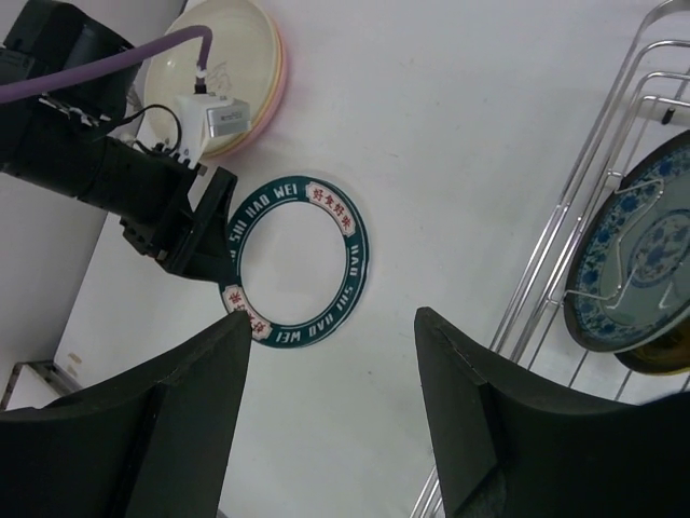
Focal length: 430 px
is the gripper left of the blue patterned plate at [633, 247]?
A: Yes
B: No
A: Yes
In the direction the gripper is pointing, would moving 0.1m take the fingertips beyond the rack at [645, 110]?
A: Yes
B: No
B: No
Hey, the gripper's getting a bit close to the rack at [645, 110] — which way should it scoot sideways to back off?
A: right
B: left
B: left
